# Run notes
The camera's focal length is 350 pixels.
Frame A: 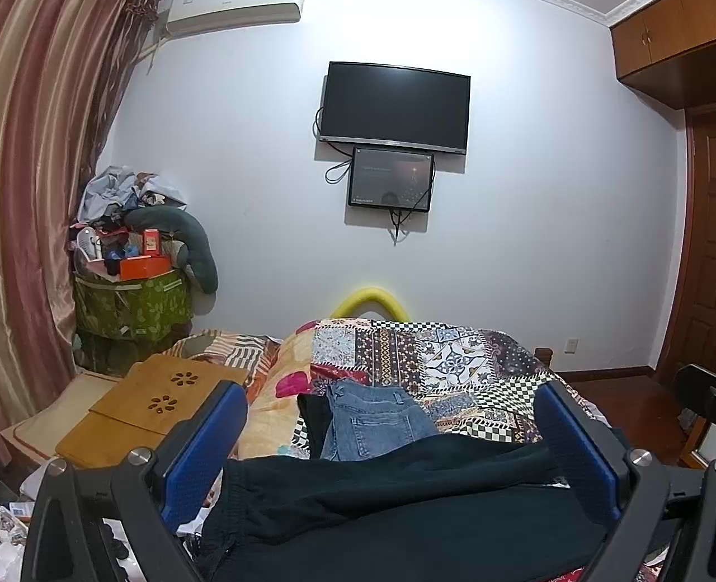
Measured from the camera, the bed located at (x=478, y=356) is 3.0 feet away.
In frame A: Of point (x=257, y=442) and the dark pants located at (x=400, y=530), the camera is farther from point (x=257, y=442).
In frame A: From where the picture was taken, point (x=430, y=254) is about 5.7 feet away.
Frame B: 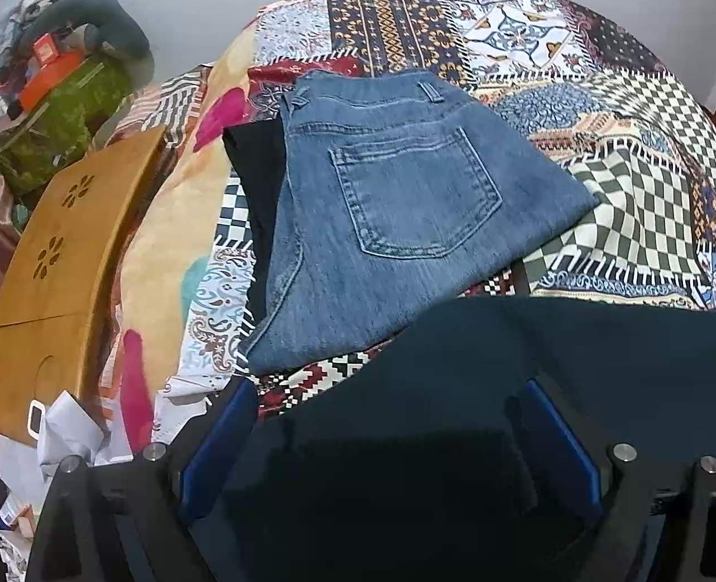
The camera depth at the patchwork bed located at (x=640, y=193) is 0.6 feet.
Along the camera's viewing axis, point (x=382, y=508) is 0.4 feet out.
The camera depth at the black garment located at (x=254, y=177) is 1.1 feet.
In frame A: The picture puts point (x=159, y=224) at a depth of 4.8 feet.
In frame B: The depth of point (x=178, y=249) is 0.9 feet.
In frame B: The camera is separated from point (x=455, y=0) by 1.3 feet.
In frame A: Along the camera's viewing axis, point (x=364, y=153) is 5.1 feet out.
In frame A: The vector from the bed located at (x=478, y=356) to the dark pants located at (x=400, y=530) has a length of 2.2 feet.
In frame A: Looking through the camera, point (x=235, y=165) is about 5.4 feet away.
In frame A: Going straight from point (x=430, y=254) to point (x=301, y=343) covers 3.2 feet.
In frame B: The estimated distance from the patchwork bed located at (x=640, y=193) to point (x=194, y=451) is 1.0 feet.
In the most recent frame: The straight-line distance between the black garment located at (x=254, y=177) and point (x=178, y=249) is 0.3 feet.
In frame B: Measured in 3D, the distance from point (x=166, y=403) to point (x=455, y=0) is 2.2 feet.
